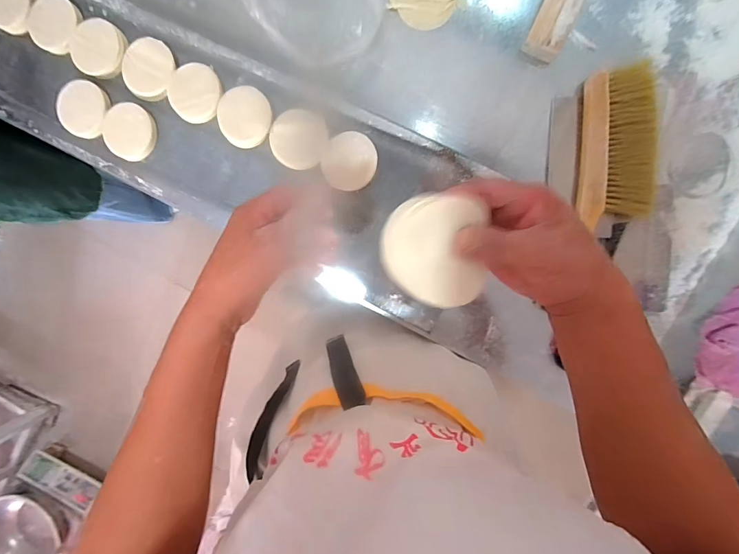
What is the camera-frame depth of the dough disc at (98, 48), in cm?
62.3
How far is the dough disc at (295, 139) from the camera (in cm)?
58.8
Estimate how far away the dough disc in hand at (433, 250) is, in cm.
29.0
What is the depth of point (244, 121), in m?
0.59
